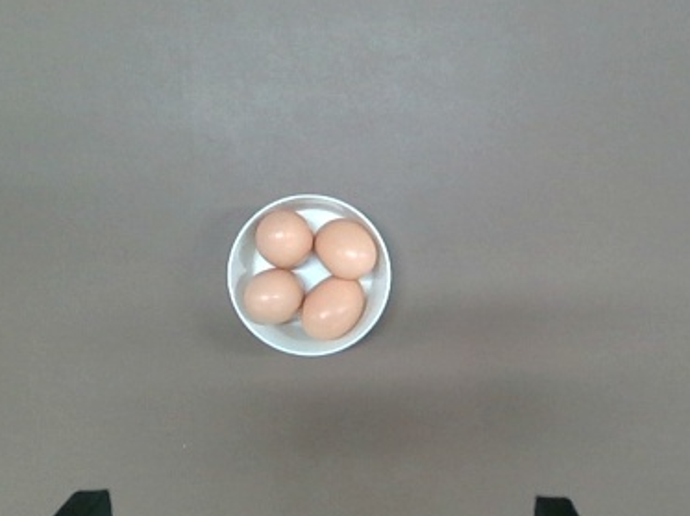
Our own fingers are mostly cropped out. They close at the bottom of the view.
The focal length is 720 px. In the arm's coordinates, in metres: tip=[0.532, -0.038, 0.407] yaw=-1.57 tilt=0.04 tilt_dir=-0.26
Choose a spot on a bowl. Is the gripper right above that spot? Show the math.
Bowl: at (237, 289)
Spot straight below the gripper: (352, 292)
Gap right in the picture ~ -0.085 m
Gap up in the picture ~ 0.003 m
Picture right, in the arm's axes = (cos(yaw), sin(yaw)) = (cos(-1.57), sin(-1.57)) = (0.001, -1.000)
Picture up, in the arm's axes = (-sin(yaw), cos(yaw)) = (1.000, 0.001)
Move = gap right * picture right + gap up * picture up = -0.085 * (0.001, -1.000) + 0.003 * (1.000, 0.001) = (0.003, 0.085) m
Goal = tip + move = (0.532, -0.038) + (0.003, 0.085) = (0.535, 0.047) m
Distance to move = sqrt(0.003**2 + 0.085**2) = 0.085 m
Lined up (within 0.02 m)? 0.085 >= 0.02, so no
